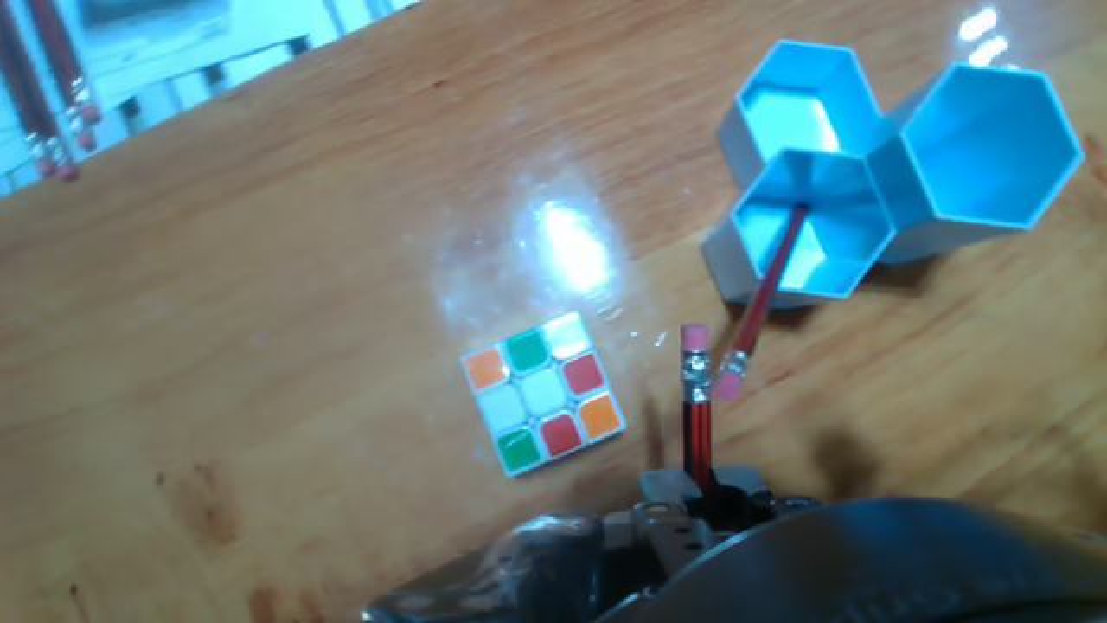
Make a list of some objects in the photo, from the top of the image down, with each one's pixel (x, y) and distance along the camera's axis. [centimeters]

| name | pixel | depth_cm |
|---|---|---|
| blue hexagonal pencil holder | [801, 96] | 38.7 |
| blue hexagonal pencil holder | [974, 154] | 33.1 |
| blue hexagonal pencil holder | [846, 225] | 36.0 |
| rubik's cube | [542, 393] | 32.7 |

